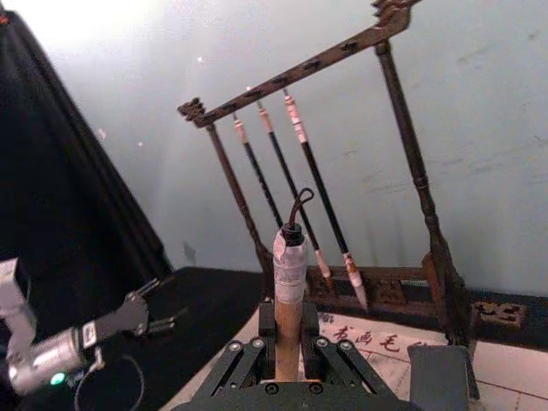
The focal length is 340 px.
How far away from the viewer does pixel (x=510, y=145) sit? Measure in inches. 13.8 in
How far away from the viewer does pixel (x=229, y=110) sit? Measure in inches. 16.2 in
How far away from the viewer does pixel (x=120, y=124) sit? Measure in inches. 34.5 in
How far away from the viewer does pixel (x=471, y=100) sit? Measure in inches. 13.9 in
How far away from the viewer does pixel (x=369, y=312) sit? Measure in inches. 19.0 in
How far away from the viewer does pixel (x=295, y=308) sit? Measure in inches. 5.6 in
